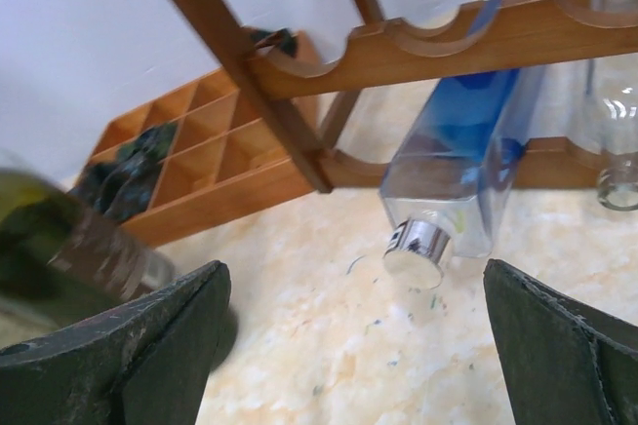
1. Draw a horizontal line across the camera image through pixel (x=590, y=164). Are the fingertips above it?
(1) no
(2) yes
(1)
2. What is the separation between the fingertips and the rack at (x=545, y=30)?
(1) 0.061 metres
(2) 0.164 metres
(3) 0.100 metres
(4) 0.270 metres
(2)
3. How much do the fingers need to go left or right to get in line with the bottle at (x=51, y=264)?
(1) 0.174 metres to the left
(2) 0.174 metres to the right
(1)
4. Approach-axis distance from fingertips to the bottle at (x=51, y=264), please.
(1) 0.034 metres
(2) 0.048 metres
(2)
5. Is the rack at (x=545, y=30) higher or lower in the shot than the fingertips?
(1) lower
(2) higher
(2)
